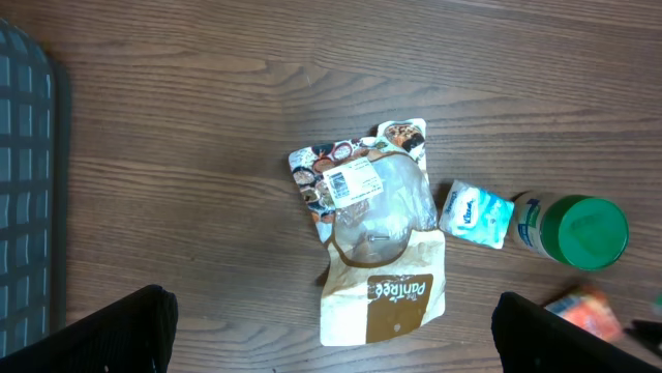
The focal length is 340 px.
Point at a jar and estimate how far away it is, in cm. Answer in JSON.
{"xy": [571, 227], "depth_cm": 29.3}
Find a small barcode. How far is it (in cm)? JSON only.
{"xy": [341, 192], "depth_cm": 31.5}
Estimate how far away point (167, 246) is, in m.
0.361
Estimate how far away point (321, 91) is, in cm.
35.9
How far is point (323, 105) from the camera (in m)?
0.360
